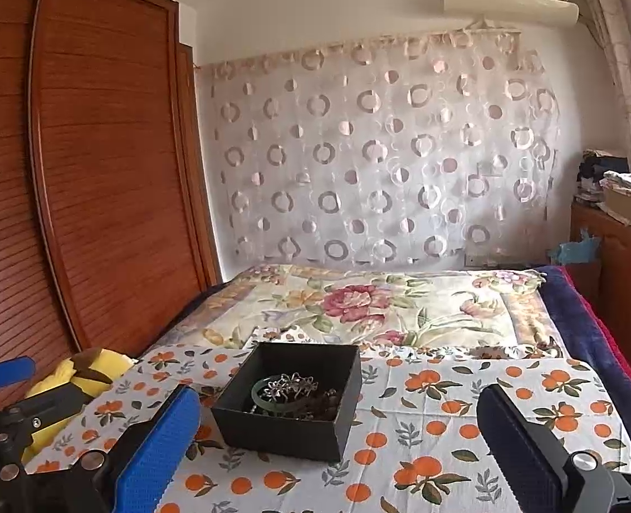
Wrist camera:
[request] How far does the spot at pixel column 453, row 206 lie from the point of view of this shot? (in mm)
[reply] Its depth is about 2037 millimeters.
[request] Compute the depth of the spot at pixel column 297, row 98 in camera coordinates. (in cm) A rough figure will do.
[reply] Estimated at 210 centimeters.
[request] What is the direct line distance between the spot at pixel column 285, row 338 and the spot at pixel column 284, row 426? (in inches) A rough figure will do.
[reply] About 30 inches apart.
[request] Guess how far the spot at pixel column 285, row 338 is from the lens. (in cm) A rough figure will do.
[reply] Maybe 103 centimeters.
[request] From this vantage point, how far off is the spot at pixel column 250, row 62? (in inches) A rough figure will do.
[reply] Roughly 83 inches from the viewpoint.
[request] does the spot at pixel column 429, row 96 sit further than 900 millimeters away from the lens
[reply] Yes
